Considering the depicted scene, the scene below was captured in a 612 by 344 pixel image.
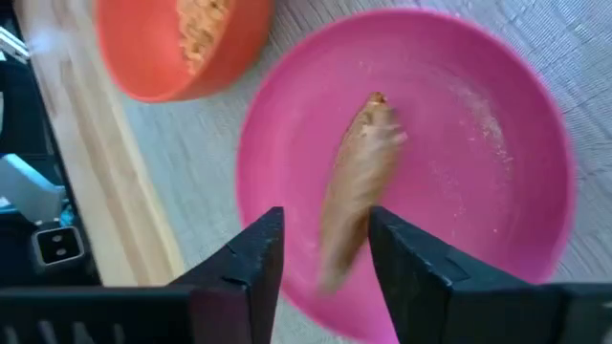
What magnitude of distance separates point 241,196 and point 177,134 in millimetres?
128

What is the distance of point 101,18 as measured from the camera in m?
0.252

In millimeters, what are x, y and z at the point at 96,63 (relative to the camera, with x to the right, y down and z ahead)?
(-259, -139, 393)

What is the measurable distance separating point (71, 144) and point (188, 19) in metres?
0.292

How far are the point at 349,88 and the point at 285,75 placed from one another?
4.4 cm

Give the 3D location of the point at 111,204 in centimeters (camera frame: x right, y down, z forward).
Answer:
(-23.3, 3.9, 38.3)

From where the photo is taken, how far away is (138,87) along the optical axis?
0.775 feet

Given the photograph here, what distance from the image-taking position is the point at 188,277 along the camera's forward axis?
0.060 meters

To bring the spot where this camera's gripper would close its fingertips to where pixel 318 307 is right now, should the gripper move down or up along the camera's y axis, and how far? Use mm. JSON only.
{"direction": "down", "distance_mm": 72}

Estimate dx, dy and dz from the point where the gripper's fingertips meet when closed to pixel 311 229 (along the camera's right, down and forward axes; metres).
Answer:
(-0.002, 0.023, 0.118)

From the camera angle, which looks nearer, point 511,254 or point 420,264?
point 420,264

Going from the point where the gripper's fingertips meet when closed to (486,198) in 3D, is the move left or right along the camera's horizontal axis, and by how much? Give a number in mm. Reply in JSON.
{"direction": "right", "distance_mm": 89}

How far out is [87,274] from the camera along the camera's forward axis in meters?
0.400

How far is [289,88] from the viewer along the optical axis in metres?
0.217

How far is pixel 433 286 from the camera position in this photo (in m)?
0.065

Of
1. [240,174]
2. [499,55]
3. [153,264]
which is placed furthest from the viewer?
[153,264]

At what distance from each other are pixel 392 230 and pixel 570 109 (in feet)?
0.451

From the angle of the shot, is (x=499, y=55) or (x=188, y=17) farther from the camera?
(x=188, y=17)

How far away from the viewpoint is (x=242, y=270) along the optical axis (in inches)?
2.45

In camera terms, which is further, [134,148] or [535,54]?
[134,148]

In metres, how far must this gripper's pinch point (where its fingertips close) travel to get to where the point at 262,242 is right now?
0.039

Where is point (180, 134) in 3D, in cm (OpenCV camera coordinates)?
(-11.9, -3.8, 30.9)

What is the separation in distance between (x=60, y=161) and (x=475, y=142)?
0.528 metres

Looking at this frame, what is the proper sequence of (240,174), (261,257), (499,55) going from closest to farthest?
1. (261,257)
2. (499,55)
3. (240,174)

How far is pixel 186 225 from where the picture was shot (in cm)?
30.9

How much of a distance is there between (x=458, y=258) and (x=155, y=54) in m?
0.289

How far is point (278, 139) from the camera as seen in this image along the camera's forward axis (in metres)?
0.229
